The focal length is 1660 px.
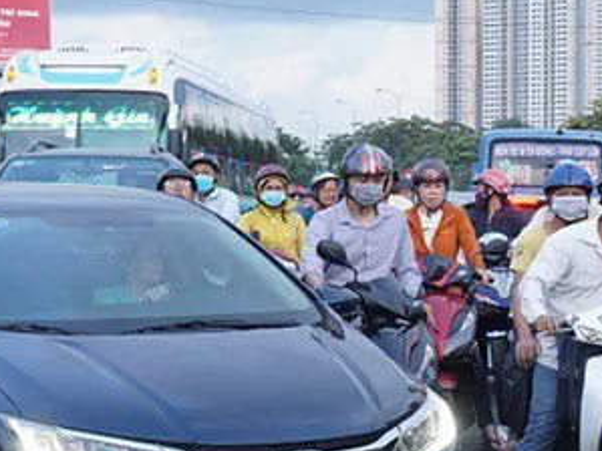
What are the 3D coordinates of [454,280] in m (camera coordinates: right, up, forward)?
(0.83, -0.30, 8.98)

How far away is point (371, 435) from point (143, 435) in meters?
0.80

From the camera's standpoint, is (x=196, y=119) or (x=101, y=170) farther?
(x=196, y=119)

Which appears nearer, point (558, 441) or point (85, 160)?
point (558, 441)

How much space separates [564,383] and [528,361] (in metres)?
0.20

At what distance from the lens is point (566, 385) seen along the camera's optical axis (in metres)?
7.05

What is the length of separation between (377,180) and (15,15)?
6114cm

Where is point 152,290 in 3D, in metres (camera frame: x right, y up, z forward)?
(-0.59, -0.26, 6.65)

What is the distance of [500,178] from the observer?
552 inches

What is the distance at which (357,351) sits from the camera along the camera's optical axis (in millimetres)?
6410

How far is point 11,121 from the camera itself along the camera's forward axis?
21640mm

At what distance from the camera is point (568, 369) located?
7047mm

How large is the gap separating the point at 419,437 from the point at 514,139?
19.2 meters

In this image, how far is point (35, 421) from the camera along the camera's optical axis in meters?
5.52

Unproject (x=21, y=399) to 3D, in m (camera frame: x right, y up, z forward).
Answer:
(-0.94, -0.59, 5.63)

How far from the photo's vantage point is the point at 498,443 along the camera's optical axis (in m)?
9.43

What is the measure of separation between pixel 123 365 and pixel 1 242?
3.83 ft

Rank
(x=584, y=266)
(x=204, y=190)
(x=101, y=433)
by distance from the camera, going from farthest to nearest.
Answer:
(x=204, y=190), (x=584, y=266), (x=101, y=433)

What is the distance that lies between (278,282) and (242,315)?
1.53 feet

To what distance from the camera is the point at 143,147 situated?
69.9ft

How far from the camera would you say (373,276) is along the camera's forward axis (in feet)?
29.0

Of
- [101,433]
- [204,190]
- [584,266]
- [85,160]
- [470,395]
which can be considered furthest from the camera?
[85,160]
